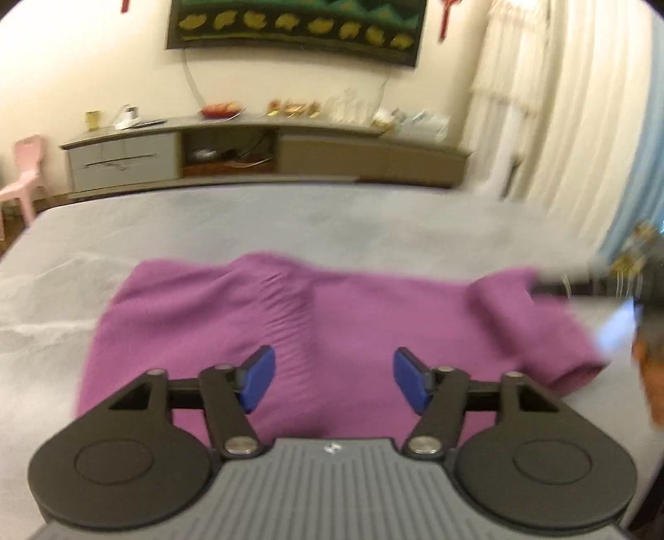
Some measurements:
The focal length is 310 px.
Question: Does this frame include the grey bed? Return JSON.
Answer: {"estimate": true}

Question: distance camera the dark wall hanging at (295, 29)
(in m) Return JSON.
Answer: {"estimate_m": 1.252}

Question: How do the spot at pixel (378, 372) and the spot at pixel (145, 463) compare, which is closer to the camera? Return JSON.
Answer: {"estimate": "spot at pixel (145, 463)"}

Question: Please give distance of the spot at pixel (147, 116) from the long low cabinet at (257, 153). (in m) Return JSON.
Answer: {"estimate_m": 0.748}

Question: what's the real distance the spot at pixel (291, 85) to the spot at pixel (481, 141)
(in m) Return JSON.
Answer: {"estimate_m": 1.269}

